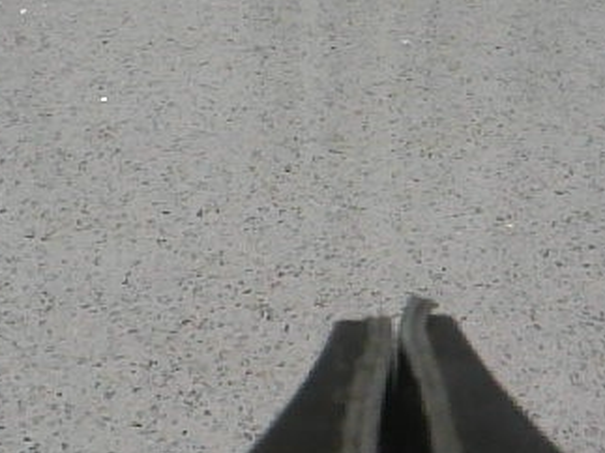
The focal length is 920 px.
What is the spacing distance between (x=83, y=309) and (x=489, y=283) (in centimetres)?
14.9

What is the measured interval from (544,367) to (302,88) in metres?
0.194

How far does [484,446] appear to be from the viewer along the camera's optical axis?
0.082 meters

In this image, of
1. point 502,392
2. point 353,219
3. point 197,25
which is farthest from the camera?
point 197,25

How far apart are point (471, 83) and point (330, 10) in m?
0.101

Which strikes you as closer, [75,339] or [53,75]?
[75,339]

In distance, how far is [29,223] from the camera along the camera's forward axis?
382 mm

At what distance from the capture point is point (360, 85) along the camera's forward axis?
44.7 cm

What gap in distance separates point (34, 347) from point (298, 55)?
0.680ft

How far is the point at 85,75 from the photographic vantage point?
1.512 feet

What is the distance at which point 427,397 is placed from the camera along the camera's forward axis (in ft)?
0.305

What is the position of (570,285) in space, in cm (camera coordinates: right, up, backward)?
(10.1, -2.3, -34.2)

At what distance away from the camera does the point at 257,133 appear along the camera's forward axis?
420 millimetres

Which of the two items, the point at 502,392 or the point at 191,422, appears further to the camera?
the point at 191,422

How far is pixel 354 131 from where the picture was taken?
41.8 cm

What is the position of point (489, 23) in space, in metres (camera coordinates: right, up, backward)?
(0.101, 0.110, -0.486)

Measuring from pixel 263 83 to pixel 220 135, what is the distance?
4.6 centimetres

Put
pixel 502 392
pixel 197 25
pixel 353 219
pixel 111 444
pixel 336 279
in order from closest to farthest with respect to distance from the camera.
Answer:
pixel 502 392
pixel 111 444
pixel 336 279
pixel 353 219
pixel 197 25

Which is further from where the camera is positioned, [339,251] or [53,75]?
[53,75]

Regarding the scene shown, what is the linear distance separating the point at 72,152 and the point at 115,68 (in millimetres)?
69

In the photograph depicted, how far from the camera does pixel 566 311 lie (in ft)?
1.088

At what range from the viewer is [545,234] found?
36.2cm

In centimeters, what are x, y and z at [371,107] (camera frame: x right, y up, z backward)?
(3.3, 5.6, -43.2)
